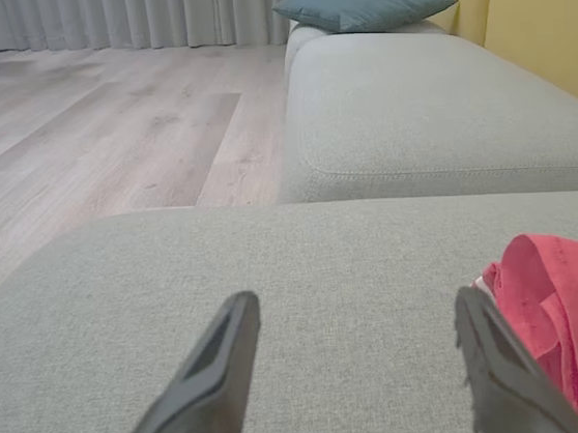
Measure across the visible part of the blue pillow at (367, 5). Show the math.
Actual size ≈ 63.6 cm
Edge pixels: (275, 5), (454, 5)
Apparent size = 454 - 275 = 179 px
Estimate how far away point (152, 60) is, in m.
3.074
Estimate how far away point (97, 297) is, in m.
0.369
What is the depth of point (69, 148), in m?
1.729
